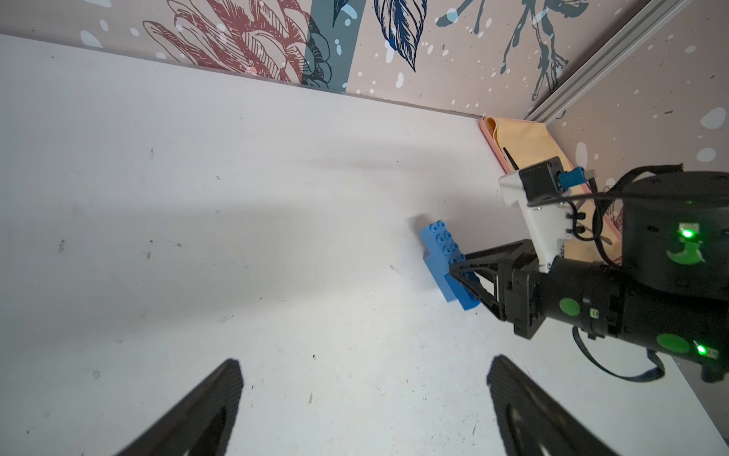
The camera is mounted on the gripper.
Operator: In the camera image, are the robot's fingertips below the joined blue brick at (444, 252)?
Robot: yes
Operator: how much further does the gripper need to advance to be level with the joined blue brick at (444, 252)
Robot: 21.4 centimetres
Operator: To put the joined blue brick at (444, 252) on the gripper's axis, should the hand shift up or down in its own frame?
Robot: down
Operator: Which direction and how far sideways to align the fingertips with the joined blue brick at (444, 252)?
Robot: 10.4 centimetres right
